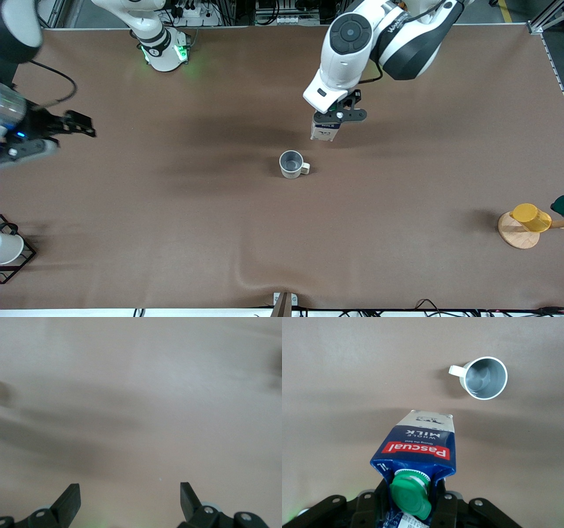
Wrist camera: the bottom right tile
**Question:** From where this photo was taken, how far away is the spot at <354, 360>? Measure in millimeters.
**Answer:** The camera is 429 millimeters from the spot at <354, 360>.

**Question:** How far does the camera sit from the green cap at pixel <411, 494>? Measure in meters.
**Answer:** Approximately 0.125 meters.

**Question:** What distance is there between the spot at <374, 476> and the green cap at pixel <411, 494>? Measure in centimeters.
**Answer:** Straight line: 45.0 centimeters.

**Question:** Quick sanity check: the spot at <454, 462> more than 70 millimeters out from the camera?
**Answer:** Yes

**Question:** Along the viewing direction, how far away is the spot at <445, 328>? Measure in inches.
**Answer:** About 15.4 inches.

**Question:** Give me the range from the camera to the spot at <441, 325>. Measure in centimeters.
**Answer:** Around 39.0 centimeters.

